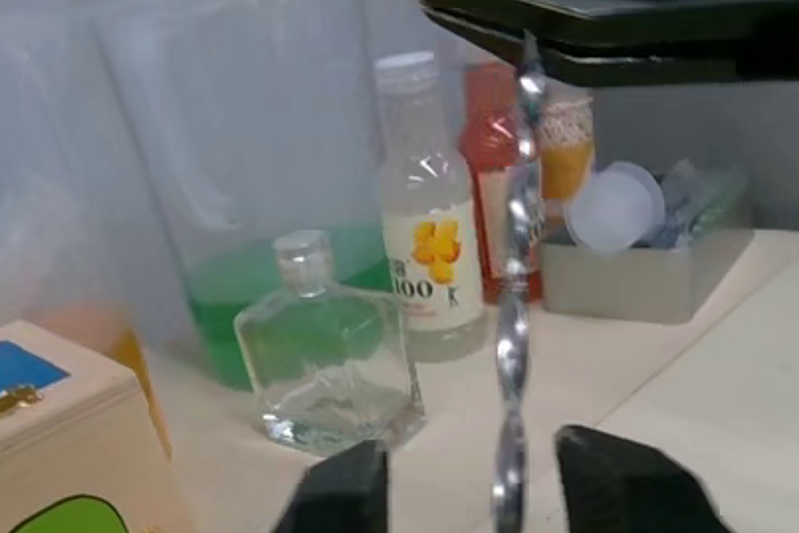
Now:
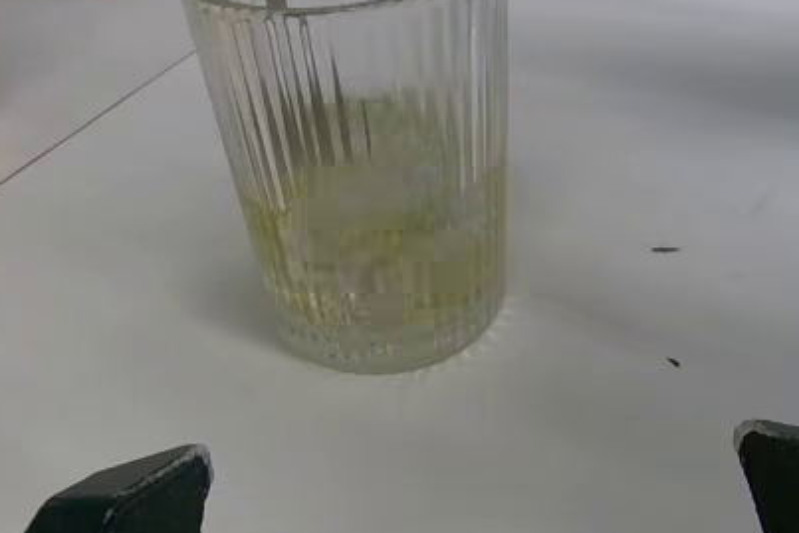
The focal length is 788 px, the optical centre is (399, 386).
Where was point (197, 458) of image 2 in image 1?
on the gripper
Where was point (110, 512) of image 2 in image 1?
on the gripper
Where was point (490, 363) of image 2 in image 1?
out of view
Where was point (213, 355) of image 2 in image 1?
out of view
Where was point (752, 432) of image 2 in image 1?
on the gripper
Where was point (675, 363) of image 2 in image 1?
out of view
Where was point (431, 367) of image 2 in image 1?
out of view
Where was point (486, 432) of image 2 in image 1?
out of view
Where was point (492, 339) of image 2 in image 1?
out of view
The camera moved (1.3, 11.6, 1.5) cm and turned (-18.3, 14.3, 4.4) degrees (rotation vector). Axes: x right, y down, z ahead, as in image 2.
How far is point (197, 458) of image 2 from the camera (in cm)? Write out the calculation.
In image 1: it moves with the camera, so can't triangulate
Estimated depth ≈ 9.8 cm
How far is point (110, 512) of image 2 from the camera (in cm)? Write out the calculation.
In image 1: it moves with the camera, so can't triangulate
Estimated depth ≈ 7.4 cm
